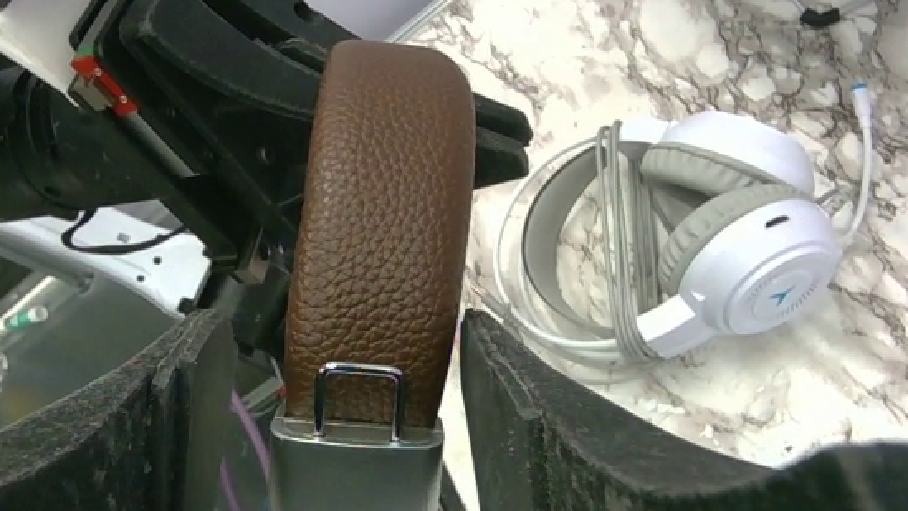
Figure out whether the white headphones at (753, 252) lies left or right of the hand.
Answer:
Right.
Distance from the jaw tips to the white headphones at (753, 252) along the approach axis? Roughly is fine.
Answer:
About 0.17 m.
